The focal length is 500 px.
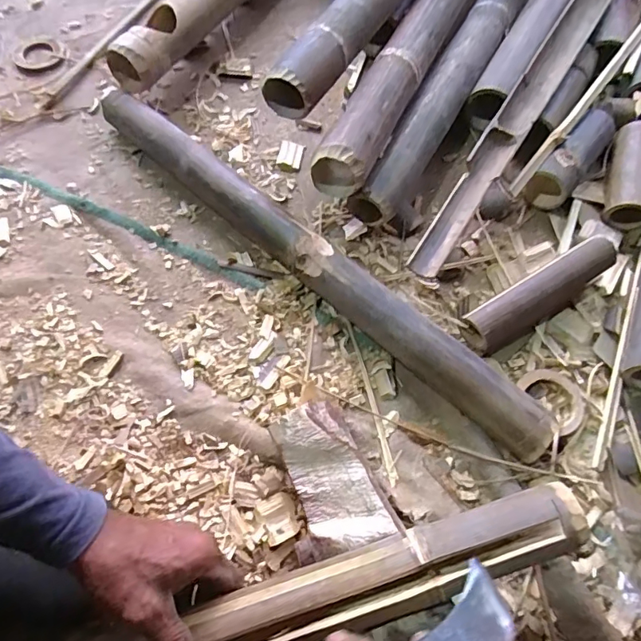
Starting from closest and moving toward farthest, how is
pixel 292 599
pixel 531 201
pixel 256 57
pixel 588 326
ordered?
pixel 292 599 < pixel 588 326 < pixel 531 201 < pixel 256 57

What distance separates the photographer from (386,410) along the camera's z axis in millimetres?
530

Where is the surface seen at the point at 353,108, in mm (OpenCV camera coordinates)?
(37, -237, 556)

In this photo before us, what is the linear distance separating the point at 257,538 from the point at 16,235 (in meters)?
0.45

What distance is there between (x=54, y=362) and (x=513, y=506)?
471mm

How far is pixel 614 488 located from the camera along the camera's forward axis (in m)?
0.51

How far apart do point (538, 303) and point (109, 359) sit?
0.47 m

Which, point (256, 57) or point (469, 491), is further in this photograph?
point (256, 57)

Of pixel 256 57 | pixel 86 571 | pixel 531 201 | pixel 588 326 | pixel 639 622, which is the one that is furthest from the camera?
pixel 256 57

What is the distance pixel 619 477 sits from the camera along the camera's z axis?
50.9cm

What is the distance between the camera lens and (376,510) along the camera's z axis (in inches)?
17.68

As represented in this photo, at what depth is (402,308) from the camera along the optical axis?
1.675 feet

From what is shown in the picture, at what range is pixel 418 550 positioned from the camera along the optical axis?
392 millimetres

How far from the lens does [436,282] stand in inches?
23.61

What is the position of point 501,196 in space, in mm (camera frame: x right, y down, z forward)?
(236, -161, 647)

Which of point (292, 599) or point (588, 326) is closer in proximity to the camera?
point (292, 599)

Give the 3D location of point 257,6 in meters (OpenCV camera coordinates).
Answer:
(-0.100, -0.493, 0.782)

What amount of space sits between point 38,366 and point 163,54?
16.59 inches

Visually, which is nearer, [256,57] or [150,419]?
[150,419]

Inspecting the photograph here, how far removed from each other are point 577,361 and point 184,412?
1.434ft

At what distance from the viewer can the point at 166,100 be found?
2.268 feet

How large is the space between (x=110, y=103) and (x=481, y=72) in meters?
0.49

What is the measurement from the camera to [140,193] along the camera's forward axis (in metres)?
0.63
